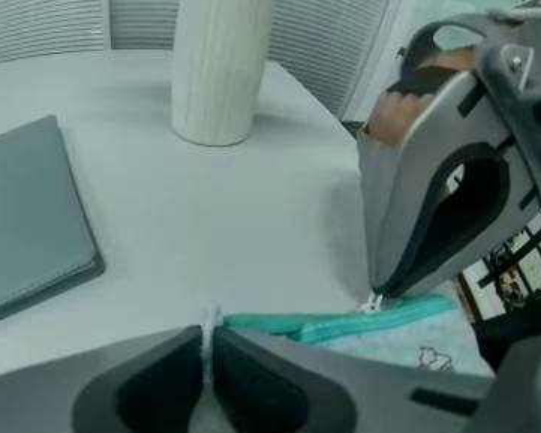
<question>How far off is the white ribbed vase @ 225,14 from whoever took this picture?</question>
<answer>Close to 138 mm.</answer>
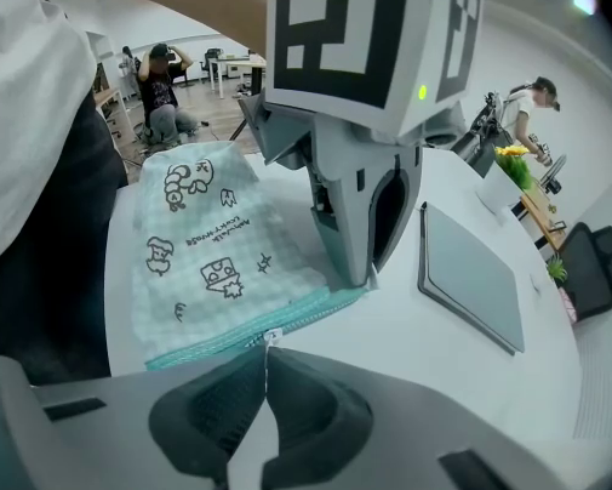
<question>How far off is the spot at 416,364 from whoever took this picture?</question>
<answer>Close to 130 mm.</answer>
